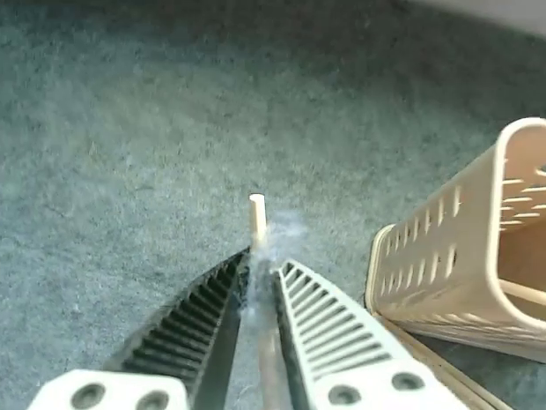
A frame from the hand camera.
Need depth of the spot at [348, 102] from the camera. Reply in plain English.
Looking through the camera, the spot at [348, 102] is about 0.327 m away.
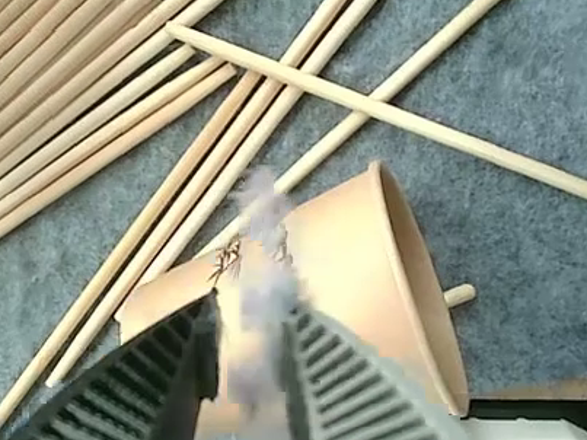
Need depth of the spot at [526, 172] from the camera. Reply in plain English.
Looking through the camera, the spot at [526, 172] is about 0.211 m away.
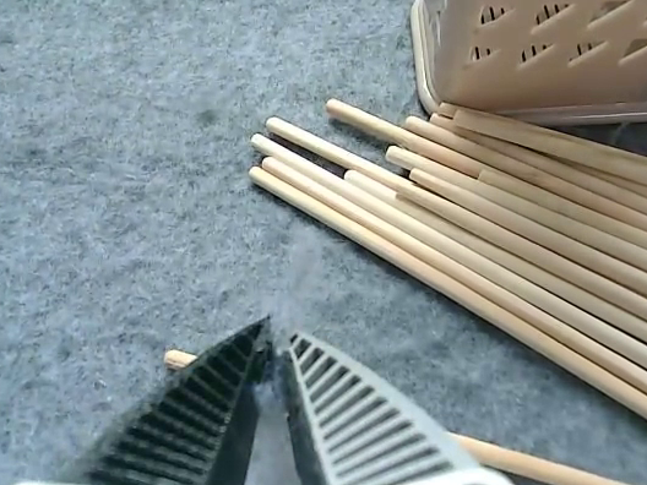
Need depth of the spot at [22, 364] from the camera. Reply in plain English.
Looking through the camera, the spot at [22, 364] is about 0.175 m away.
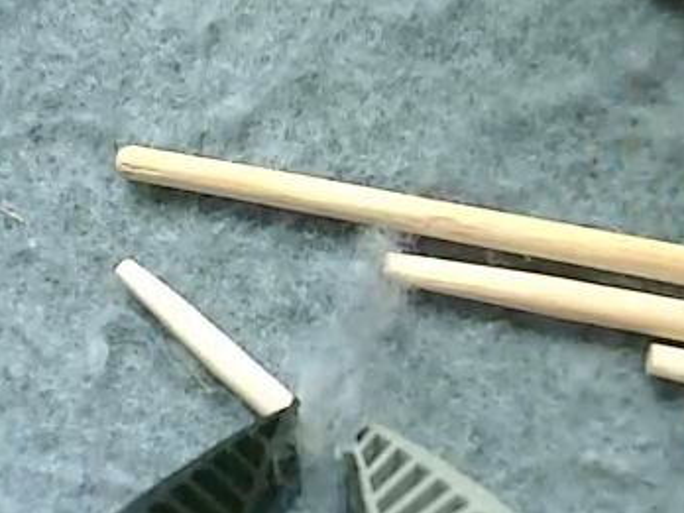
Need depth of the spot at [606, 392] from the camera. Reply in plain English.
Looking through the camera, the spot at [606, 392] is about 0.134 m away.
